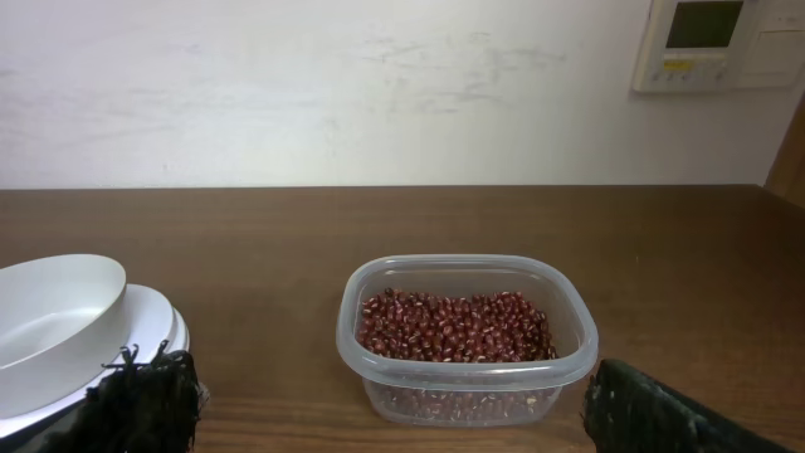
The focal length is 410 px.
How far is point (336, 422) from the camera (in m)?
0.278
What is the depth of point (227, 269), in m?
0.438
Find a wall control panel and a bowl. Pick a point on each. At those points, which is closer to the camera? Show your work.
Wall control panel: at (717, 44), depth: about 52.4 cm
Bowl: at (50, 308), depth: about 30.6 cm
Compare the depths: 30.6 < 52.4
Closer to the camera: bowl
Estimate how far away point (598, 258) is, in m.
0.450
